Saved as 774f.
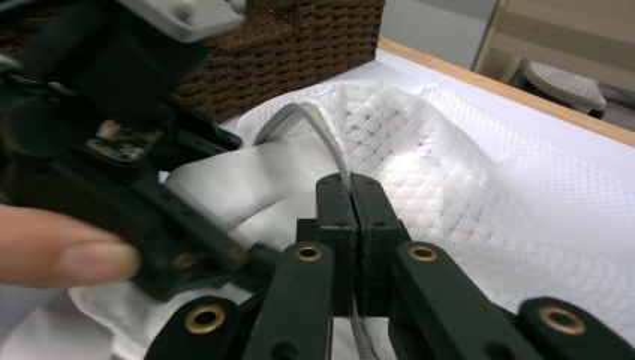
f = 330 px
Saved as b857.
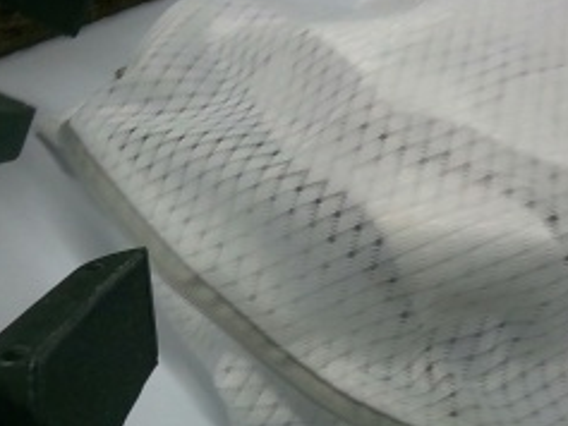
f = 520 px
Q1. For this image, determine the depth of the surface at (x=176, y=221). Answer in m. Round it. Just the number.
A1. 0.16

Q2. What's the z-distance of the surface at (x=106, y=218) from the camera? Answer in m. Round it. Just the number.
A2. 0.21

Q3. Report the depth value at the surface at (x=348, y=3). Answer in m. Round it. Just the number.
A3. 0.33

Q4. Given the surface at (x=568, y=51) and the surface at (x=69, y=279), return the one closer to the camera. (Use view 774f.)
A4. surface at (x=69, y=279)

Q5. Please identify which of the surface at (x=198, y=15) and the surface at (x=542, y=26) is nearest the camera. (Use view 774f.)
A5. surface at (x=198, y=15)

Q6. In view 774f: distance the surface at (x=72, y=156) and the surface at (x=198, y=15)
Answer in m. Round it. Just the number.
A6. 0.05

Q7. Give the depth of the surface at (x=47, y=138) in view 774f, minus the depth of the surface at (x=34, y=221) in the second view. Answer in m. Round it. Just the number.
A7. -0.13

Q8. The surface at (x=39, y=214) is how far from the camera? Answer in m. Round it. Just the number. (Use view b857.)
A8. 0.21

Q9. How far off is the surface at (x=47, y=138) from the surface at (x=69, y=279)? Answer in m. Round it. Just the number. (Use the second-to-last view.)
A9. 0.04

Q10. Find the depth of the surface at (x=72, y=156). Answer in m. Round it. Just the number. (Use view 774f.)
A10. 0.08

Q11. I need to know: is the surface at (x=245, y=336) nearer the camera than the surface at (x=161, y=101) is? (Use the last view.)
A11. yes

